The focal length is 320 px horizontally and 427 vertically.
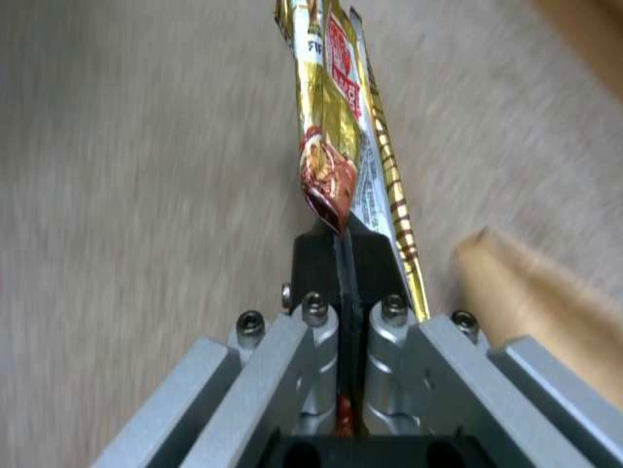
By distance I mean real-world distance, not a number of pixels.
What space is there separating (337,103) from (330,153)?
0.074 feet

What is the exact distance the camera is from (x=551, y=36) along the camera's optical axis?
1.341ft

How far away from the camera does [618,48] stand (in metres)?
0.377

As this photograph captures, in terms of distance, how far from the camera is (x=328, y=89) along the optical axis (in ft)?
0.433

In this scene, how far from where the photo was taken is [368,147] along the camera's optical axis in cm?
14.1

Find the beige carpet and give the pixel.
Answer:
(143, 195)

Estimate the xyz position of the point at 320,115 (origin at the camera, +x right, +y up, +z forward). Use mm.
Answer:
(3, 35, 124)

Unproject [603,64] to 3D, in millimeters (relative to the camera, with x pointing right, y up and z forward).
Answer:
(354, 155, 375)

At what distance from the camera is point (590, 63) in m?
0.380

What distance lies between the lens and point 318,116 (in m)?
0.124

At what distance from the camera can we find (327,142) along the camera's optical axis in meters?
0.122

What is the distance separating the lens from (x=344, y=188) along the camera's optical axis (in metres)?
0.119

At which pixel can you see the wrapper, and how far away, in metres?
[337, 129], 0.128 metres
